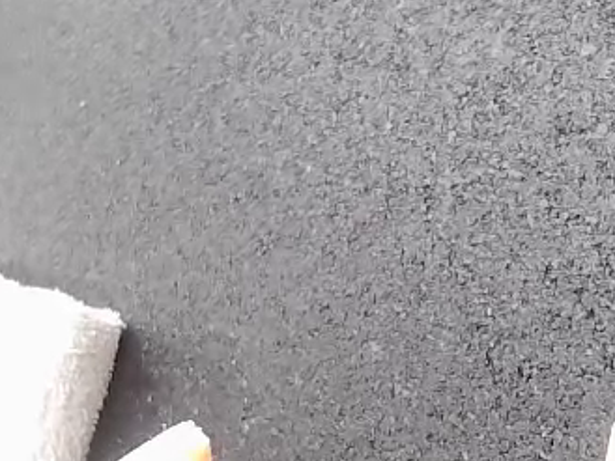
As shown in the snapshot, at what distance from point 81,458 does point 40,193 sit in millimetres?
134

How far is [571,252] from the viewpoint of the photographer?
0.621ft

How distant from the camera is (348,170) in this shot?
0.25 metres

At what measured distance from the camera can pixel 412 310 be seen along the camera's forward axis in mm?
218

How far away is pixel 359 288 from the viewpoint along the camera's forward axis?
0.23 metres

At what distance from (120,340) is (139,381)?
21 mm

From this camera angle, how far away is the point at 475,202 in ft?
0.70

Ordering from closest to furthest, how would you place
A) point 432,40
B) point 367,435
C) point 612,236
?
point 612,236
point 367,435
point 432,40

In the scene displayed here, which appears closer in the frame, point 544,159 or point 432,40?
point 544,159

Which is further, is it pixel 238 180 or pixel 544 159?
pixel 238 180

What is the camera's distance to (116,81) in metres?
0.38

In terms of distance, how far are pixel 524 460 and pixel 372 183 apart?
82 millimetres

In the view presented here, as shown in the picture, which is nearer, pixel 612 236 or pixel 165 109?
pixel 612 236

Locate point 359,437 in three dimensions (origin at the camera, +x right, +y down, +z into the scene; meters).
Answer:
(0.011, 0.044, 0.218)

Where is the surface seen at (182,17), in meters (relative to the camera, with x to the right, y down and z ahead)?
(-0.044, -0.074, 0.349)

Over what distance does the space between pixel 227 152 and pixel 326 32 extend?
1.82 inches

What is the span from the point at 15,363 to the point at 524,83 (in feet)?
0.60

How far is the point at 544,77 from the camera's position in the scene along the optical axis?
0.21m

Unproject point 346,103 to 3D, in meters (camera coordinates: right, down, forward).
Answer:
(0.010, -0.032, 0.258)

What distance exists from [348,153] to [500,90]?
0.155ft

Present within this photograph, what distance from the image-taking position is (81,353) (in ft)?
0.99

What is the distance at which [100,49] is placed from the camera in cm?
40.0

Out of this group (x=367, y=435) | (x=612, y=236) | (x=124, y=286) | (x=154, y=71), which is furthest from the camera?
(x=154, y=71)
